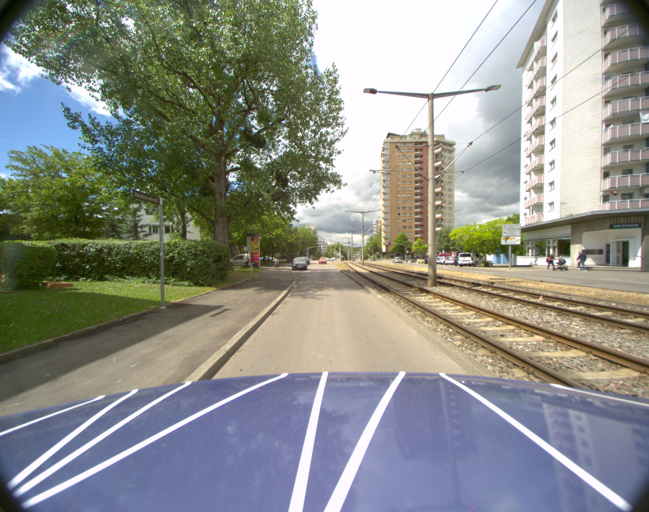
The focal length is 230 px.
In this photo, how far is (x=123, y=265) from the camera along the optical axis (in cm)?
1004

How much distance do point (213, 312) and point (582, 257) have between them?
28.1 m

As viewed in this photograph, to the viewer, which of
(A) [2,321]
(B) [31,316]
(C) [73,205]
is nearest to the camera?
(A) [2,321]

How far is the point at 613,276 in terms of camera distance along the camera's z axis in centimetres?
1671

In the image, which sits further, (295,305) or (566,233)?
(566,233)

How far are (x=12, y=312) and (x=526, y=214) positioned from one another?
55224 mm

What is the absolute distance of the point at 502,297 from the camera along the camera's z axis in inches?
384

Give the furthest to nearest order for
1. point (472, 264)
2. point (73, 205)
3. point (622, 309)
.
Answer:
point (472, 264), point (73, 205), point (622, 309)

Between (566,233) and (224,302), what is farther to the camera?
(566,233)

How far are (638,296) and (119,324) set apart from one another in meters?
16.4

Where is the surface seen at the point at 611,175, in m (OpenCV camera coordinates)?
(33.48, -9.77, 26.74)

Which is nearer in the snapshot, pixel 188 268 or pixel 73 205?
pixel 188 268

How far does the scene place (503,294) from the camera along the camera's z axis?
32.9ft

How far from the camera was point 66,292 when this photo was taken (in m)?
7.90

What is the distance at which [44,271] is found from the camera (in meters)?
7.37

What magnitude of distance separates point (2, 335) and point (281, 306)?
18.5 feet

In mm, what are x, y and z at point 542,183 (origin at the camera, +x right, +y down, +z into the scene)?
(31198, -10772, 32858)

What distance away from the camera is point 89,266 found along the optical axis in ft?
32.2

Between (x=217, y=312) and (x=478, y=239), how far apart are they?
1313 inches

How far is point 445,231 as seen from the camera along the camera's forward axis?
58489 millimetres

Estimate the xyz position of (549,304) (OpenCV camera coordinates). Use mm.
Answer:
(7927, 1612, 8069)

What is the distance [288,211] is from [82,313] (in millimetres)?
14401

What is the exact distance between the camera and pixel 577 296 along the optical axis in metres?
8.65
